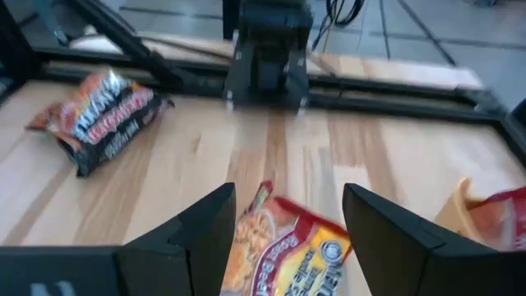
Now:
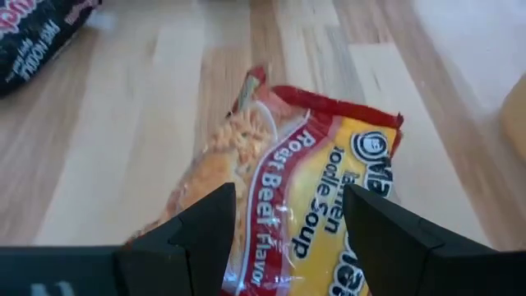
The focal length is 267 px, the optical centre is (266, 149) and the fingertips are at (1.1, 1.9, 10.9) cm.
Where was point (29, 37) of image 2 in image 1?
[120, 131]
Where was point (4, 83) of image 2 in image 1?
[98, 162]
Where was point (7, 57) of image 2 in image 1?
[104, 146]
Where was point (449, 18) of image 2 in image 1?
[407, 153]
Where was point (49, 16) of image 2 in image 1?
[134, 117]
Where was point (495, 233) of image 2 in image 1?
out of view
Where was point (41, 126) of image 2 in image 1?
[115, 196]
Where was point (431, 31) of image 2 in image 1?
[393, 162]
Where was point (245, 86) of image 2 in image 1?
[258, 193]
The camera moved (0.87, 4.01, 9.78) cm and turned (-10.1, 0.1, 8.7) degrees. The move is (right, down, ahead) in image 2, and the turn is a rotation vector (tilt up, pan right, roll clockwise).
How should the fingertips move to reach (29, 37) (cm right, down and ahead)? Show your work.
Same point in image 1: (120, 131)
Lens distortion: small
Without the rotation = (120, 131) rotated by (10.1, -0.1, -8.7) degrees = (112, 106)
Disparity in x = 112 - 29 = 83 px
Pixels from centre = 112 - 266 = -154 px
Depth = (focal length * move right - pixels from centre * move ahead) / disparity = (267 * 0.87 - (-154) * 9.78) / 83 = (232.29 - (-1506.12)) / 83 = 1738.41 / 83 = 20.9 cm
Right of the camera: about -18.7 cm
Down from the camera: about -9.0 cm
From the fingertips = (right, down, depth) - fingertips = (-18.7, -9.0, 20.9) - (1.1, 1.9, 10.9) = (-19.8, -10.9, 10.0) cm
Between the fingers? no
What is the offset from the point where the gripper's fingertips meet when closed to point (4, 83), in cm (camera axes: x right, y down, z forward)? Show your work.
Same point in image 1: (98, 162)
Lens distortion: small
Without the rotation = (98, 162) rotated by (10.1, -0.1, -8.7) degrees = (98, 140)
Disparity in x = 98 - 4 = 94 px
Pixels from centre = 98 - 266 = -168 px
Depth = (focal length * move right - pixels from centre * move ahead) / disparity = (267 * 0.87 - (-168) * 9.78) / 94 = (232.29 - (-1643.04)) / 94 = 1875.33 / 94 = 20.0 cm
Right of the camera: about -19.9 cm
Down from the camera: about -5.0 cm
From the fingertips = (right, down, depth) - fingertips = (-19.9, -5.0, 20.0) - (1.1, 1.9, 10.9) = (-21.0, -6.9, 9.1) cm
Between the fingers? no
